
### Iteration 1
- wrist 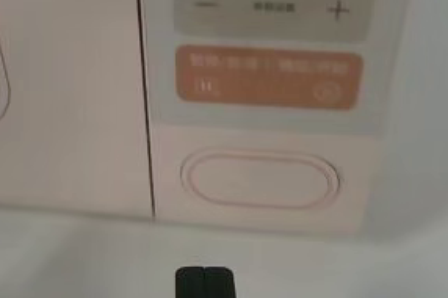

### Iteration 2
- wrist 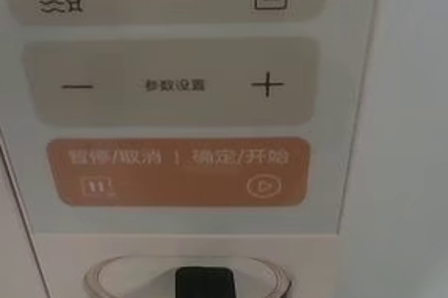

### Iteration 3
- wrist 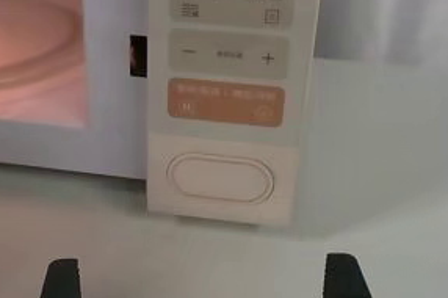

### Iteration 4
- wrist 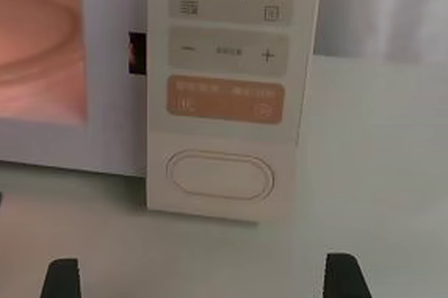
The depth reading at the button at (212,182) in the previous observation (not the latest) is 333 millimetres.
